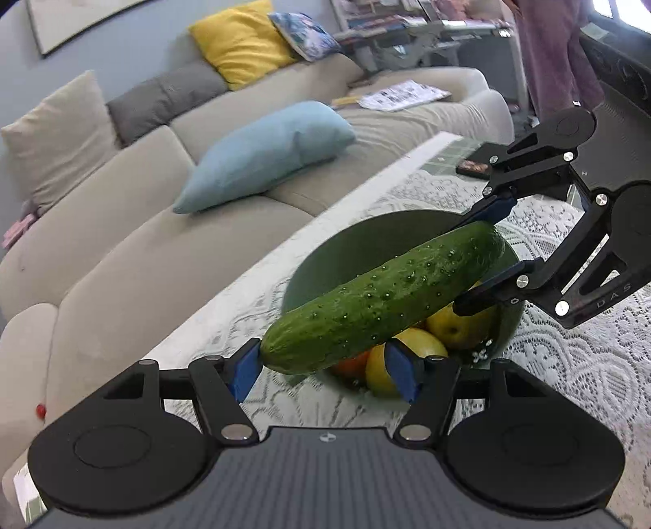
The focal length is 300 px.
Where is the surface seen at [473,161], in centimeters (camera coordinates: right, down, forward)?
(25.9, -19.5, 46.8)

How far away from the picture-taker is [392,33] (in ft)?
3.492

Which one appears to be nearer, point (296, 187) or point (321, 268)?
point (321, 268)

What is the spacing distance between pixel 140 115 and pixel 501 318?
124.7 centimetres

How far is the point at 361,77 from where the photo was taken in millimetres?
1308

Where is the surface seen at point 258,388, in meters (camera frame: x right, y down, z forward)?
(-0.070, 0.119, 0.289)

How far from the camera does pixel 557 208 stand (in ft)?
1.090

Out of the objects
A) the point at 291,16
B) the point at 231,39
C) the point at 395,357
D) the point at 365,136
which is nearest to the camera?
the point at 395,357

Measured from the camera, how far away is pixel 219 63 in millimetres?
999

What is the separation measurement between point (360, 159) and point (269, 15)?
1.058 meters

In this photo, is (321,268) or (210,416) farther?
(321,268)

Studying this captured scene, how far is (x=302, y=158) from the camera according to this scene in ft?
2.095

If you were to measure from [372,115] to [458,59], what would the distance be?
1731mm

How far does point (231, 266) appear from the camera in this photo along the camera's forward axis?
49.3 centimetres

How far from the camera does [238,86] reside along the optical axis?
104.8 centimetres

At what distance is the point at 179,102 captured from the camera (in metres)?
0.944

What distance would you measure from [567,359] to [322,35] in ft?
5.161

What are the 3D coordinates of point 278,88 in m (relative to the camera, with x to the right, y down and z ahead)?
(-0.206, -0.783, 1.118)

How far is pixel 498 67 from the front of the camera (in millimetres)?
1640

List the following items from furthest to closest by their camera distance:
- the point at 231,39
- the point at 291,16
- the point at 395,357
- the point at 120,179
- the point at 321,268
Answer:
the point at 291,16
the point at 231,39
the point at 120,179
the point at 321,268
the point at 395,357

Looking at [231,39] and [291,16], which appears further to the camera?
[291,16]

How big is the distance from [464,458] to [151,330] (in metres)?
0.496

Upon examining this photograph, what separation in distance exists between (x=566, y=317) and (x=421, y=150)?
577mm
